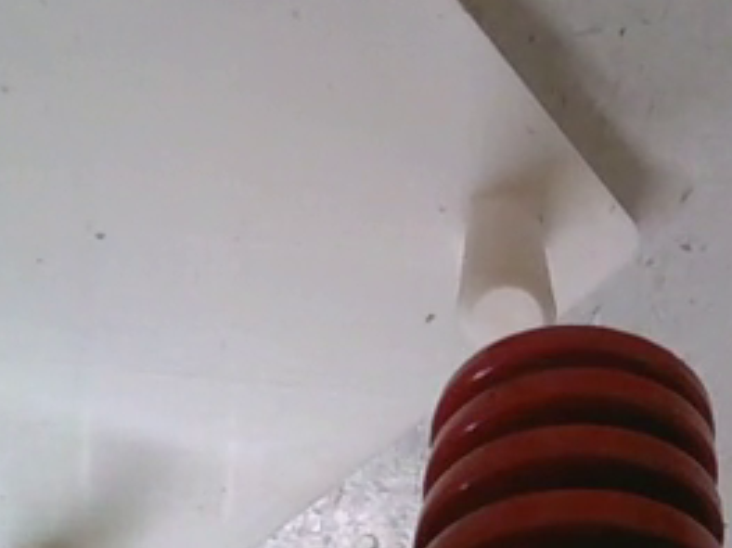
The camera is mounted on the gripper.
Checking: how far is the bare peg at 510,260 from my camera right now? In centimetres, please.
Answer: About 16.2cm
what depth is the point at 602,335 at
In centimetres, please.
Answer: About 10.7cm
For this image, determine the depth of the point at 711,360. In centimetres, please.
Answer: About 21.7cm
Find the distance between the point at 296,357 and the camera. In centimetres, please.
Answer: About 22.1cm
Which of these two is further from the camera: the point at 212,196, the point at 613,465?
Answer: The point at 212,196
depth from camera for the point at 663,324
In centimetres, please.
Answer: About 21.7cm
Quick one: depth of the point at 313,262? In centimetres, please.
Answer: About 21.8cm
